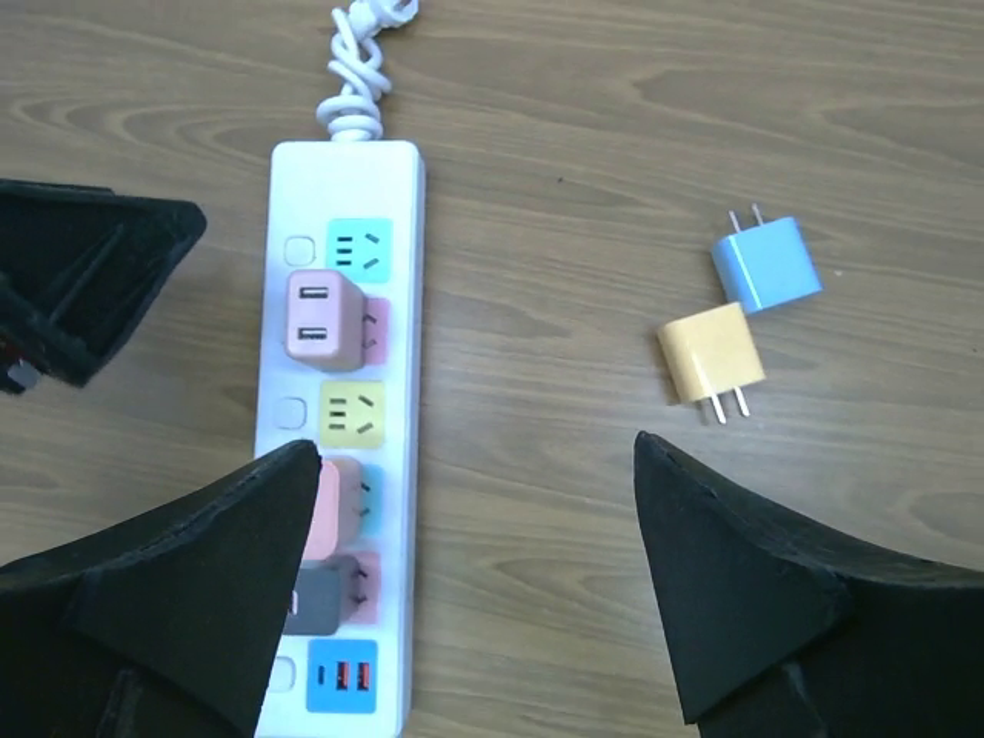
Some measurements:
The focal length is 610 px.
Question: Numbering the items starting from the image's left edge, which gets number 1, the strip or the yellow plug near (711, 357)?
Answer: The strip.

Question: Taking x as the pixel column, increasing rightward, which object would argmax over x return: the yellow plug near (711, 357) or the grey plug near (320, 597)?
Answer: The yellow plug.

Question: To get rid of the pink plug near (323, 320) with a single half-width crop, which side should I cut away, left or right?
Answer: Left.

Question: Knock the strip into the loose blue plug near (766, 263): which way does the loose blue plug near (766, 263) go on camera, left or right?
Answer: Right.

Question: Is it untrue that the loose blue plug near (766, 263) is not right of the grey plug near (320, 597)?
Answer: Yes.

